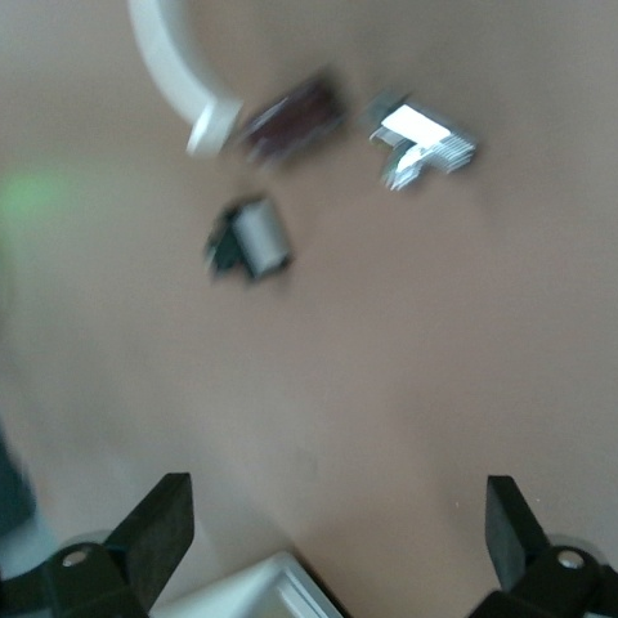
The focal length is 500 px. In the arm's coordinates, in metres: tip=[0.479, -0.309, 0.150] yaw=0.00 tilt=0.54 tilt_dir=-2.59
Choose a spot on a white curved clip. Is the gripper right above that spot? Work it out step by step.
White curved clip: pixel (191, 86)
Going straight down, the gripper lands at: (472, 334)
Error right in the picture ~ -0.179 m
Error up in the picture ~ 0.142 m
Picture right, in the arm's axes = (cos(yaw), sin(yaw)) = (cos(0.00), sin(0.00)) = (1.000, 0.000)
Picture up, in the arm's axes = (-sin(yaw), cos(yaw)) = (0.000, 1.000)
Move = error right * picture right + error up * picture up = -0.179 * (1.000, 0.000) + 0.142 * (0.000, 1.000) = (-0.179, 0.142) m
Goal = tip + move = (0.479, -0.309) + (-0.179, 0.142) = (0.300, -0.167) m
Distance to move = sqrt((-0.179)**2 + 0.142**2) = 0.228 m
Lined up (within 0.02 m)? 0.228 >= 0.02, so no
